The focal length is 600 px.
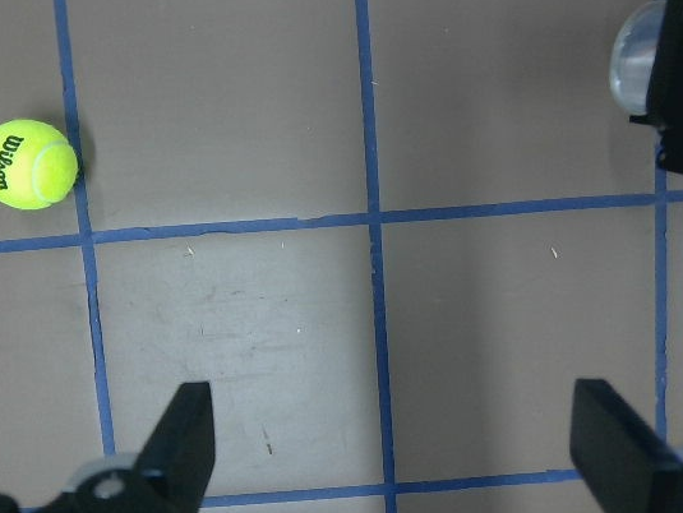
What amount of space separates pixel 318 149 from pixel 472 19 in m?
0.162

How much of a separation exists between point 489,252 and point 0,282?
408mm

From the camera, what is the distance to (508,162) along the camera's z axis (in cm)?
49.0

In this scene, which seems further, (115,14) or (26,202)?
(115,14)

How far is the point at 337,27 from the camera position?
476 millimetres

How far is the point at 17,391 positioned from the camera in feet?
1.677

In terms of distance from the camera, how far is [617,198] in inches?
19.47

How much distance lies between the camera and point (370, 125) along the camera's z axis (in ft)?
1.594

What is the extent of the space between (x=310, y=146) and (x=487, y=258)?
174 mm

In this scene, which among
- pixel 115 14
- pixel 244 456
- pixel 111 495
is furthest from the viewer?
pixel 244 456

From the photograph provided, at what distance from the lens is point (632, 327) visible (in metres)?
0.508

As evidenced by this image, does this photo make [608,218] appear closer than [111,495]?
No

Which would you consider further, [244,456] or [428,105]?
[244,456]

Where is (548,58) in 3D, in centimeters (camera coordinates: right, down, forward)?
(16.8, -16.1, 48.0)

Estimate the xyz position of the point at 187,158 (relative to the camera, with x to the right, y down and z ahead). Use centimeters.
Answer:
(-12.6, -8.0, 48.8)

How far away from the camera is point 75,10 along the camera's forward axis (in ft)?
1.550

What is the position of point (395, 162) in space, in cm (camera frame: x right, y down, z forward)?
(4.4, -7.7, 49.0)

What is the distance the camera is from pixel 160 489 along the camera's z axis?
10.9 cm

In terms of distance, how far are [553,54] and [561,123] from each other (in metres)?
0.056

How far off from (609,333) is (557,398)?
0.235 ft

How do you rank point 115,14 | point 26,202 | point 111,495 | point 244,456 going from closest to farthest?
point 111,495 < point 26,202 < point 115,14 < point 244,456

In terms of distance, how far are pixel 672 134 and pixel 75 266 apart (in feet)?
1.486

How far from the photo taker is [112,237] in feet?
1.626
